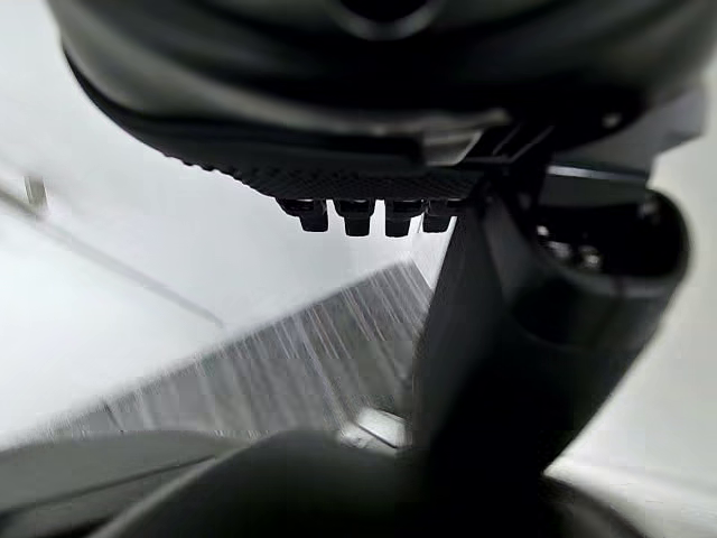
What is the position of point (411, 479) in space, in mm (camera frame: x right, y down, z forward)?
(8, 41, 70)

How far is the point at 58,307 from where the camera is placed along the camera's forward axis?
35.7 cm

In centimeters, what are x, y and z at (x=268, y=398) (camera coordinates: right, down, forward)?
(-19.8, 21.4, 63.3)

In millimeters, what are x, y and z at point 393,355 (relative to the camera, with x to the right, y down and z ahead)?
(41, 137, 652)

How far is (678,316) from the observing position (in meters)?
0.23

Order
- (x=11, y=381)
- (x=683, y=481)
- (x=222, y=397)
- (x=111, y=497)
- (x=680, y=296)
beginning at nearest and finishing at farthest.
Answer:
(x=111, y=497)
(x=680, y=296)
(x=683, y=481)
(x=11, y=381)
(x=222, y=397)

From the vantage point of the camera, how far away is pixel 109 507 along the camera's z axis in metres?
0.07

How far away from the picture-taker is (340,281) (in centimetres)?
68.3

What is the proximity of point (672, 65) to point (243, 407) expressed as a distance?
2.297 ft

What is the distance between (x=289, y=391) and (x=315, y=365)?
67mm

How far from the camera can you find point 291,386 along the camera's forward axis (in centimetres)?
63.9

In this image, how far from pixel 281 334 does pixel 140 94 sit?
64.3 centimetres

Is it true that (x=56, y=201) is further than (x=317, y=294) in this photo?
No

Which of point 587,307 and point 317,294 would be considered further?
point 317,294

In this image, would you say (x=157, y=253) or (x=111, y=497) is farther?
(x=157, y=253)

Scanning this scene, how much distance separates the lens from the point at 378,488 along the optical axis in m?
0.07

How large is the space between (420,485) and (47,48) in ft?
0.85

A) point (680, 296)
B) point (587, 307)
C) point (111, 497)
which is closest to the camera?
point (587, 307)

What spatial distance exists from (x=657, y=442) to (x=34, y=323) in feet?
2.10

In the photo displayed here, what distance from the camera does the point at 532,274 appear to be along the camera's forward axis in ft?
0.15

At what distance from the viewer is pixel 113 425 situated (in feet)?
2.04

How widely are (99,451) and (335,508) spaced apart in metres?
0.07

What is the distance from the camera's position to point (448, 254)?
0.204ft
